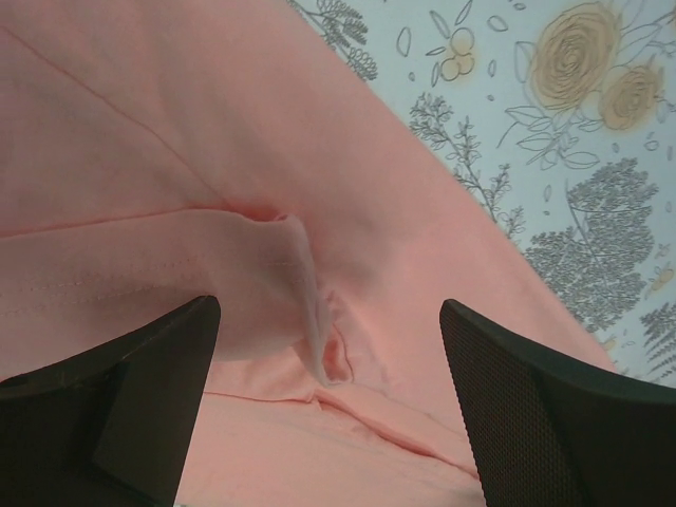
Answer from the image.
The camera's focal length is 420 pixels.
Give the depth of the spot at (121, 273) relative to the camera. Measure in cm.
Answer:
14.9 centimetres
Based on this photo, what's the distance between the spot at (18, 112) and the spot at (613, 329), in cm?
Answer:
33.8 centimetres
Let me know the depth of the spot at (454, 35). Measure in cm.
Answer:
14.6 centimetres
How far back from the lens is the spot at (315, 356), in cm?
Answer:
19.1 centimetres
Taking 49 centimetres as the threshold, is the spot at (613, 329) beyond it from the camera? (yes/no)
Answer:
no
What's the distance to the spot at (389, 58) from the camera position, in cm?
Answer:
14.5 centimetres
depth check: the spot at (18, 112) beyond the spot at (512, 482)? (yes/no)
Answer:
yes
